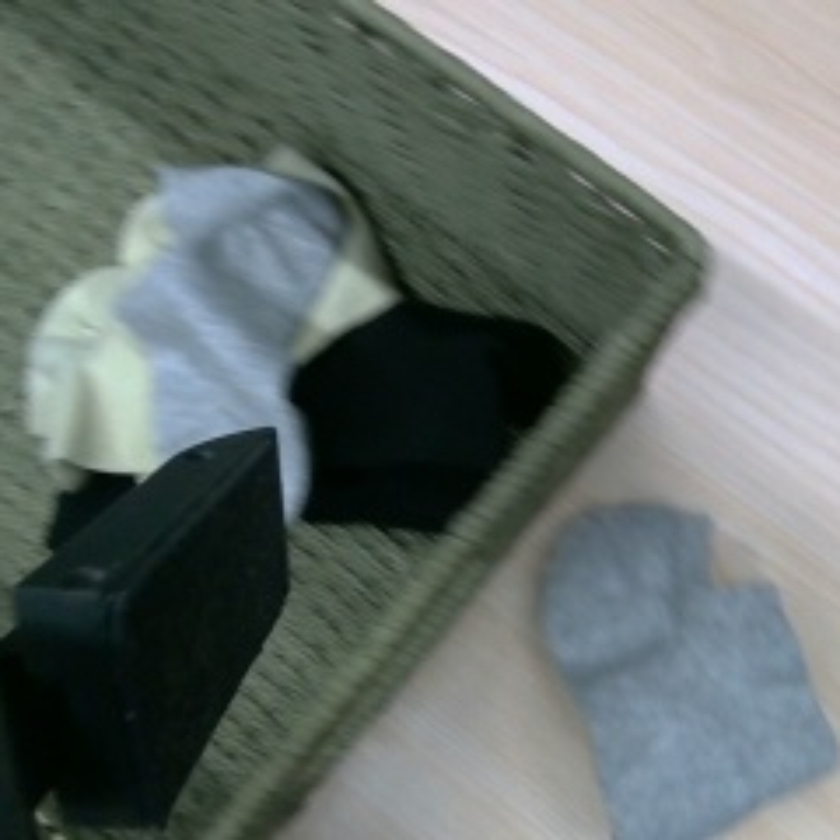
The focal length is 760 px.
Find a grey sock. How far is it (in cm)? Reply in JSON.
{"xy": [673, 649], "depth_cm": 27.7}
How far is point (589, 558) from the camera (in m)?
0.28
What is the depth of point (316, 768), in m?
0.21
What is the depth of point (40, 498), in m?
0.29
